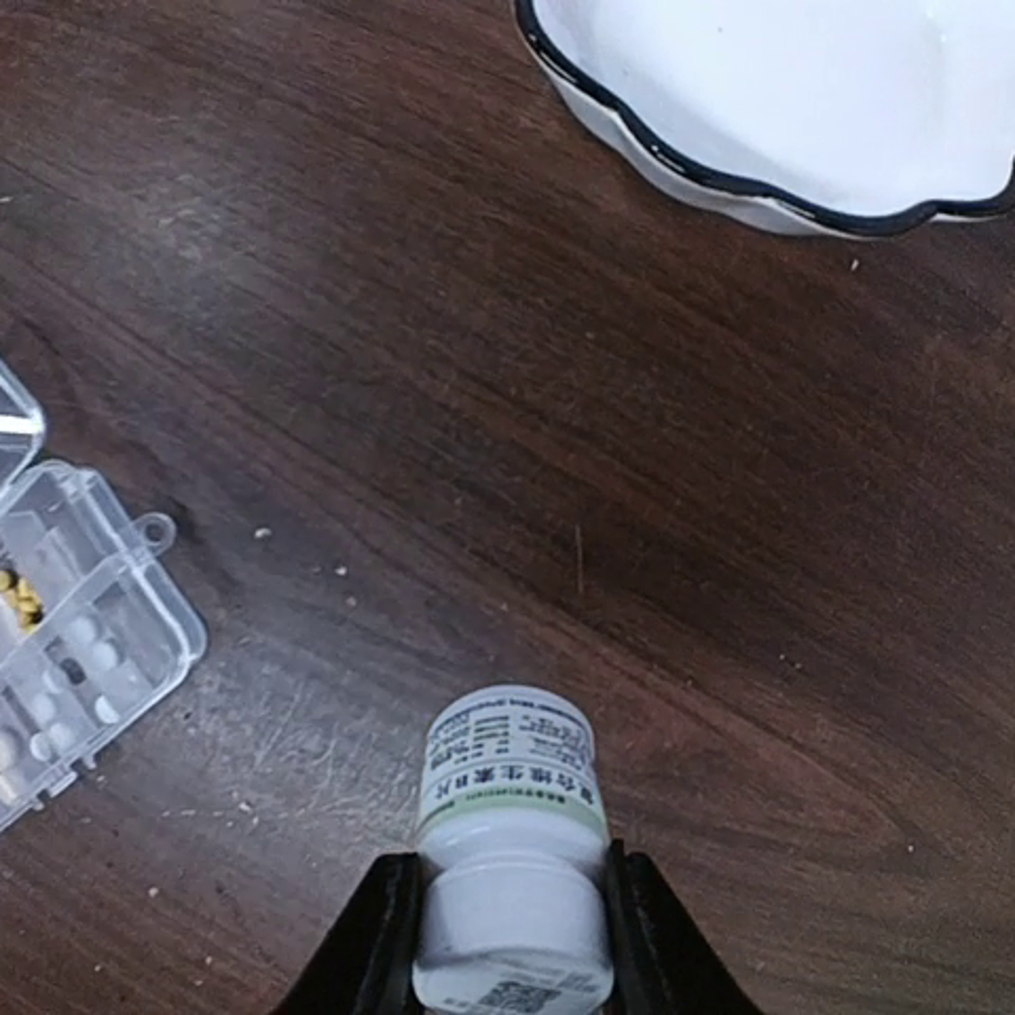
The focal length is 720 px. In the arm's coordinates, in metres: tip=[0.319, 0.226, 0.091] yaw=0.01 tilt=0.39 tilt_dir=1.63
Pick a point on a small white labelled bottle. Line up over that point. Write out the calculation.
Small white labelled bottle: at (508, 815)
Going straight down, the gripper lands at: (512, 886)
Gap right in the picture ~ 0.000 m
Gap up in the picture ~ 0.015 m
Picture right, in the arm's axes = (cos(yaw), sin(yaw)) = (cos(0.01), sin(0.01)) = (1.000, 0.010)
Picture up, in the arm's axes = (-sin(yaw), cos(yaw)) = (-0.010, 1.000)
Move = gap right * picture right + gap up * picture up = 0.000 * (1.000, 0.010) + 0.015 * (-0.010, 1.000) = (0.000, 0.015) m
New position = tip + move = (0.319, 0.226) + (0.000, 0.015) = (0.319, 0.241) m
Length of the move = sqrt(0.000**2 + 0.015**2) = 0.015 m
Lined up before moving (within 0.02 m)? 0.015 < 0.02, so yes
